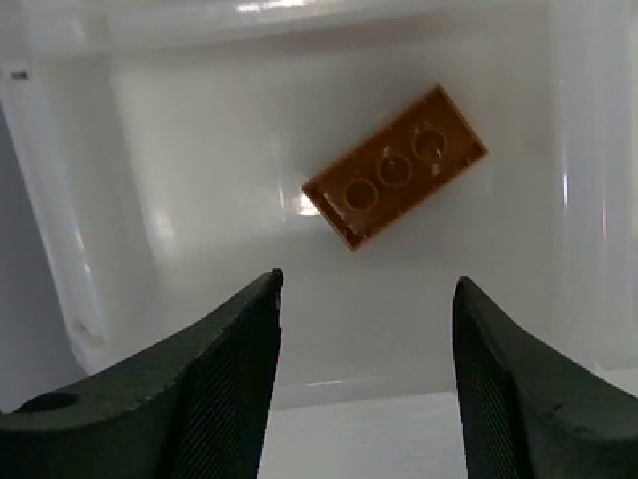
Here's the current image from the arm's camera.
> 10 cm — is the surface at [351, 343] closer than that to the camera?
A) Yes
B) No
B
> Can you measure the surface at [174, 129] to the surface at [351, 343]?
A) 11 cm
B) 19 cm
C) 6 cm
A
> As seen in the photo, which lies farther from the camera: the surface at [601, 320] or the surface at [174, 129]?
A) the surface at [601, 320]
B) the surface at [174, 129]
B
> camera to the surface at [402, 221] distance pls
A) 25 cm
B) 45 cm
A
